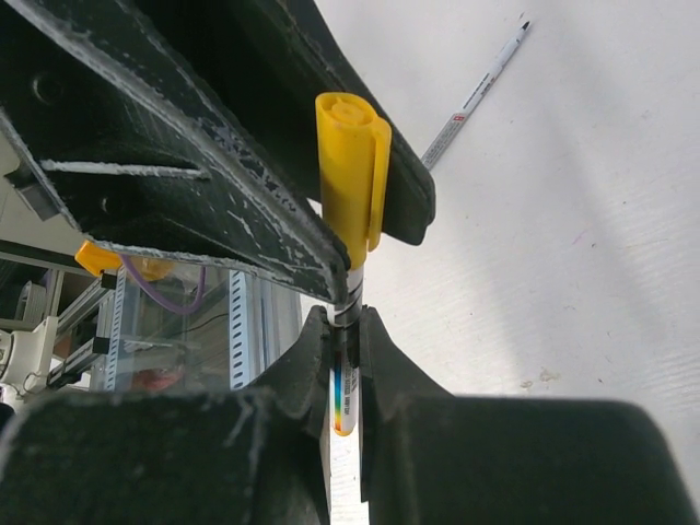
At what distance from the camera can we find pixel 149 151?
9.6 cm

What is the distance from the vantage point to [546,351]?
0.252m

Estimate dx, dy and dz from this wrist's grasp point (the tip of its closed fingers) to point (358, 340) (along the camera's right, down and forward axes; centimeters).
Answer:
(0.3, 0.4, -2.8)

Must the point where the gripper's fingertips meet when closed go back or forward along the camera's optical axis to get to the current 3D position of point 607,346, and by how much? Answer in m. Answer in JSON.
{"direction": "forward", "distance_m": 0.081}

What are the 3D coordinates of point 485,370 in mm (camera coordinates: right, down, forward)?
(86, 68, 274)

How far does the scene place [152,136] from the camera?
0.093m

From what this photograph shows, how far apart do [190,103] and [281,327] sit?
1.205ft

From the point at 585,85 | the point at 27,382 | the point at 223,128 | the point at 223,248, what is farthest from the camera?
the point at 27,382

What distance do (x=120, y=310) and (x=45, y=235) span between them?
6.959ft

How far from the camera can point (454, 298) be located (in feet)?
0.992

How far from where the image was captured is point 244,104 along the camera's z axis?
11.8cm

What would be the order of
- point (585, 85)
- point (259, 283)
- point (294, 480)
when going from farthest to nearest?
point (259, 283)
point (585, 85)
point (294, 480)

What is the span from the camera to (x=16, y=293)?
2475 millimetres

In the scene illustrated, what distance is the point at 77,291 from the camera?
98.45 inches

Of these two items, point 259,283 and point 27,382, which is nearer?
point 259,283

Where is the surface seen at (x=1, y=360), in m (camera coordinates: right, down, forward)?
(-0.723, 0.196, 0.871)

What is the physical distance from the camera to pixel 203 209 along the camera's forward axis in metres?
0.098

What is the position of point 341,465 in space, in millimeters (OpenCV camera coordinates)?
(-8, 157, 333)

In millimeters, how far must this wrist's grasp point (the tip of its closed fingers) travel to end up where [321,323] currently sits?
27

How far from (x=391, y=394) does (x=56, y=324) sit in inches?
42.23

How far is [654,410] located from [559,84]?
0.211 m

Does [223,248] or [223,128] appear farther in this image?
[223,248]

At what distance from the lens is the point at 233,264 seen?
0.331 feet

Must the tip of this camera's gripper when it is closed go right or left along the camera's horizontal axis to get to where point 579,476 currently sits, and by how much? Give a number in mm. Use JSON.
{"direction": "right", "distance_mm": 18}

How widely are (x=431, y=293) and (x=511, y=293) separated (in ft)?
0.200

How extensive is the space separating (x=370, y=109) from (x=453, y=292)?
0.770 ft

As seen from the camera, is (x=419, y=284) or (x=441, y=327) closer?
(x=441, y=327)
